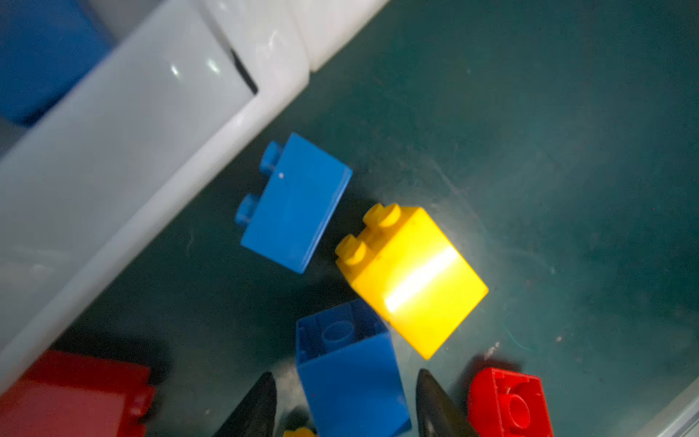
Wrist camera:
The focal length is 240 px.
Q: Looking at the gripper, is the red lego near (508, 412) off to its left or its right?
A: right
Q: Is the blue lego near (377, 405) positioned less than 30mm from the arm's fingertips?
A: yes
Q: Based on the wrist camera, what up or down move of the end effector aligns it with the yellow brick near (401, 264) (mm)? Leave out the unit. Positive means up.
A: 43
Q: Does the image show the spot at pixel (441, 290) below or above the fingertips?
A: above
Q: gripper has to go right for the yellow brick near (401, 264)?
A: yes
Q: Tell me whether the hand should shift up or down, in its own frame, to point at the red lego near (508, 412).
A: down
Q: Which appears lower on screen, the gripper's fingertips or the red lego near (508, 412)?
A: the red lego near (508, 412)
